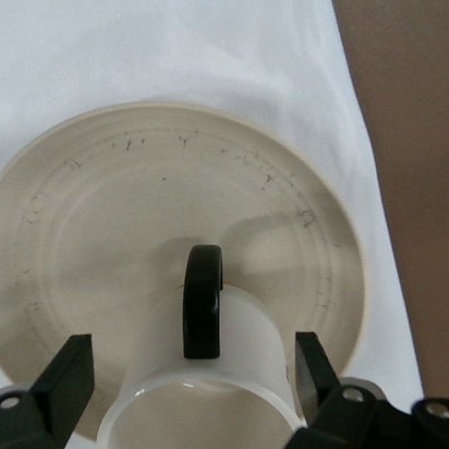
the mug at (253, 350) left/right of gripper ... right
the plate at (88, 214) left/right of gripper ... left
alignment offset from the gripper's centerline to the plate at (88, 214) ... 2.6 inches left; 1.5 inches up
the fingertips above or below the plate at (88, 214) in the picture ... below
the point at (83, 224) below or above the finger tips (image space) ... above
